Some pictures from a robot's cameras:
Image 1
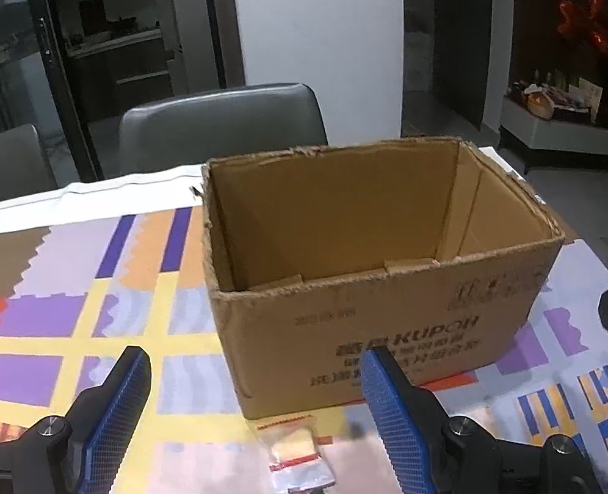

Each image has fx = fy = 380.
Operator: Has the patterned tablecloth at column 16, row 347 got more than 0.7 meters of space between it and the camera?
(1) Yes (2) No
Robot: 2
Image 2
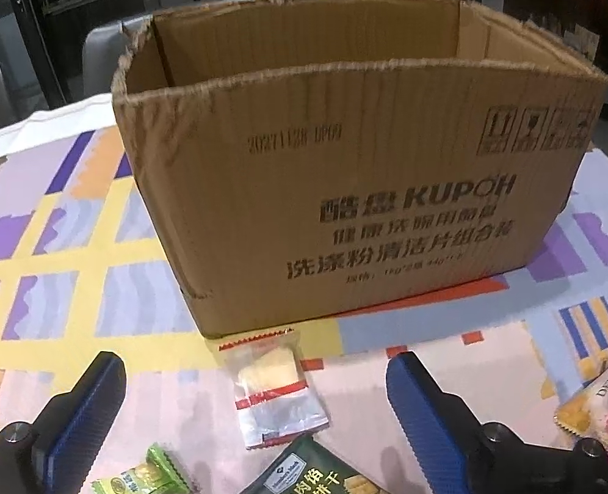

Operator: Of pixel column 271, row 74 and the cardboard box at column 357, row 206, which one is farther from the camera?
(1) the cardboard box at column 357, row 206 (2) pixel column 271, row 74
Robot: 1
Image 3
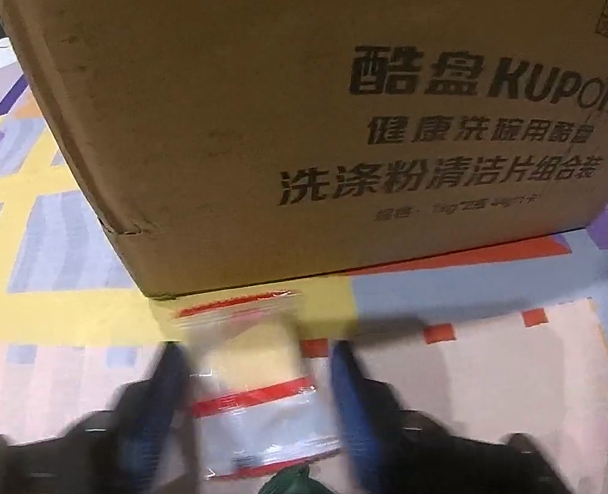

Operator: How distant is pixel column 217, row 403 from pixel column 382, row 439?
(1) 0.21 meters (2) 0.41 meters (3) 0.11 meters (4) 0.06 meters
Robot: 4
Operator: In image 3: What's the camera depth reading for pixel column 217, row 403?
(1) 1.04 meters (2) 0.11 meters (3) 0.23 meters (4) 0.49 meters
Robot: 2
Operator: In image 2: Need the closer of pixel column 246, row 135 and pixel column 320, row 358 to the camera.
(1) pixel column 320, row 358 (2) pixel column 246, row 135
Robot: 2
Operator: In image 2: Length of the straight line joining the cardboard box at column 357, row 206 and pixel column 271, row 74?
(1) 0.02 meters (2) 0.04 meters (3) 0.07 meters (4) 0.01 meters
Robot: 3
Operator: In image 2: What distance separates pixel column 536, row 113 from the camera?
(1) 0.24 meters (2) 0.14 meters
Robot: 2
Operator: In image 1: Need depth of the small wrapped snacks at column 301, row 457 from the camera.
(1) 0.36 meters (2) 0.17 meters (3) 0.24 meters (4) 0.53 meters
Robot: 3
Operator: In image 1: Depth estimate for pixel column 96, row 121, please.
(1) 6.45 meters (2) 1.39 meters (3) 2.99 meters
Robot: 3
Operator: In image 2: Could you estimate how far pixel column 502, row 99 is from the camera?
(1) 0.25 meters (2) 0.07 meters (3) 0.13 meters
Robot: 3
